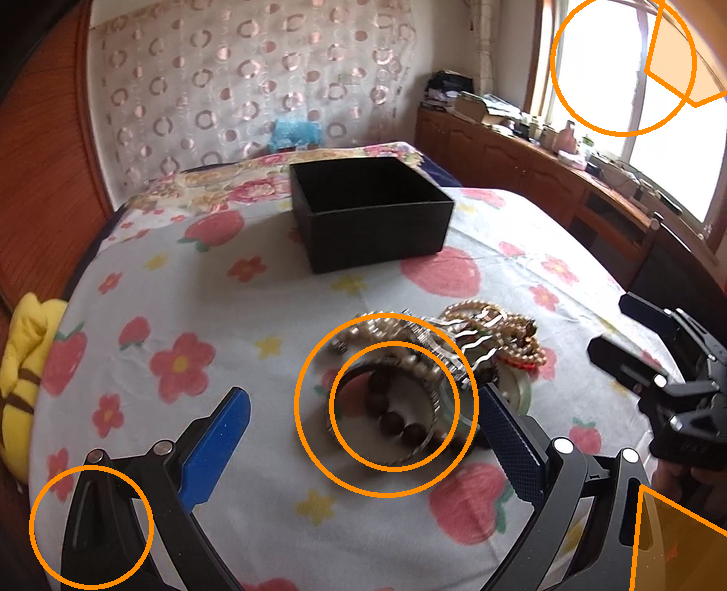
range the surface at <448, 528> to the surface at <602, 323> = 25.4 cm
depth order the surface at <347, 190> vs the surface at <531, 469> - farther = the surface at <347, 190>
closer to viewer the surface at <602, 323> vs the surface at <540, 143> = the surface at <602, 323>
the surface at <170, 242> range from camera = 26.0 cm
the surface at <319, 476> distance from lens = 12.6 cm
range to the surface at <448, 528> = 10.8 cm
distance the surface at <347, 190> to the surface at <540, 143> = 175.1 cm
